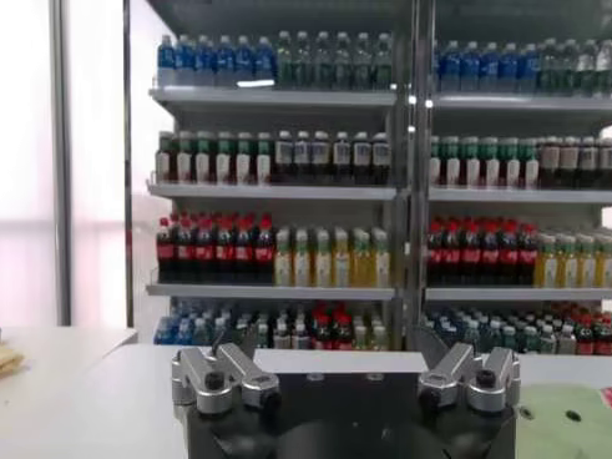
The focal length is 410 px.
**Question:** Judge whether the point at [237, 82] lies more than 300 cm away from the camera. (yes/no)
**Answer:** no

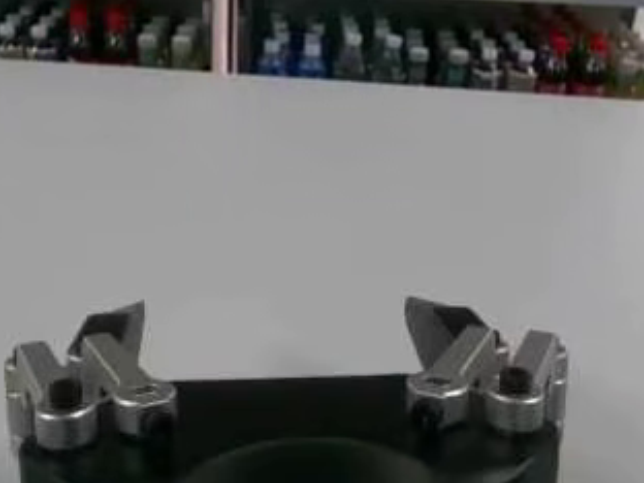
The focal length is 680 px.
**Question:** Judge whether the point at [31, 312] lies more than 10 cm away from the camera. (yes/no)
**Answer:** yes

